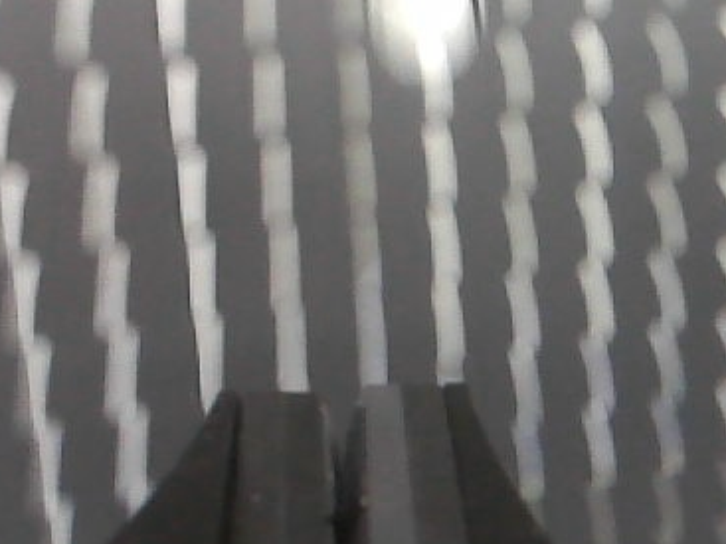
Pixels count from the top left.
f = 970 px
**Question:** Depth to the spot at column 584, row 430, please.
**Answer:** Close to 199 millimeters.

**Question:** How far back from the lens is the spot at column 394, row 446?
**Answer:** Its depth is about 98 millimeters.

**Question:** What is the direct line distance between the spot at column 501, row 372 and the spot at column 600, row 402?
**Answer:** Estimated: 22 millimeters.

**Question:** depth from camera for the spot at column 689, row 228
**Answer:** Around 195 millimeters.

